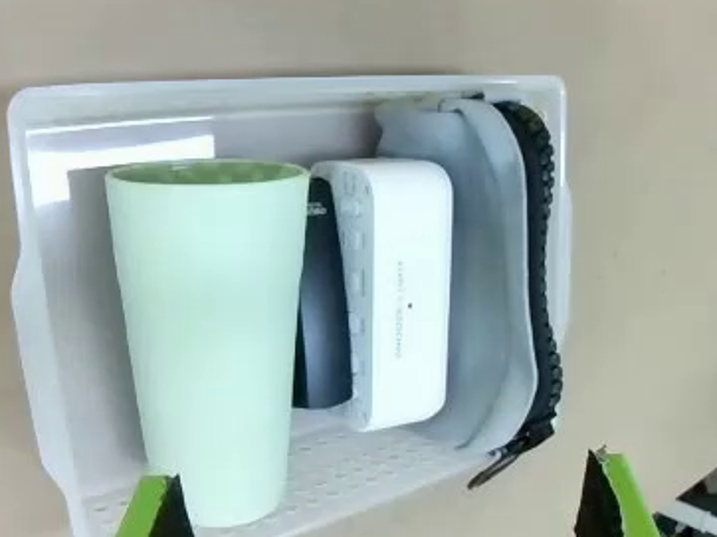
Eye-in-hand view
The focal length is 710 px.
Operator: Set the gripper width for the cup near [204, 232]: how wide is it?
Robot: Just about 7.0 centimeters.
